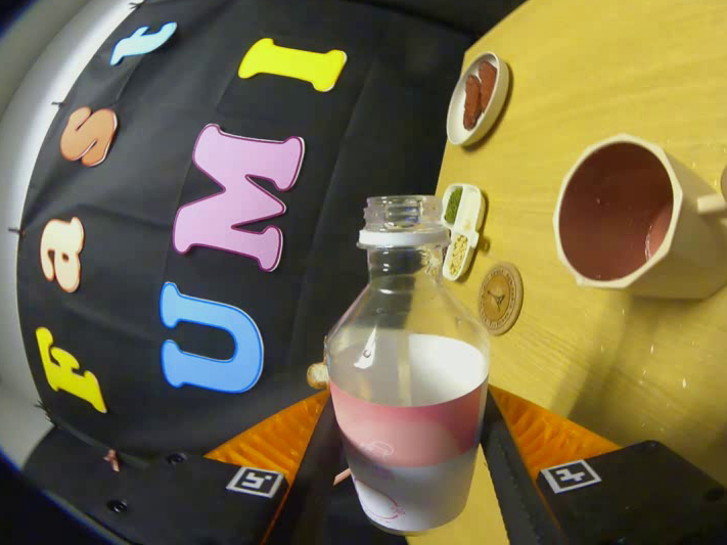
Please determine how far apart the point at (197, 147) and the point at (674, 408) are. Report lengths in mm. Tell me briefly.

Approximately 1004 millimeters.

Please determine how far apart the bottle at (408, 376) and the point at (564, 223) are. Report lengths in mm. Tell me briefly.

Approximately 161 millimeters.

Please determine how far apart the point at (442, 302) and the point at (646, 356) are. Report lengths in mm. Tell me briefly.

Approximately 233 millimeters.

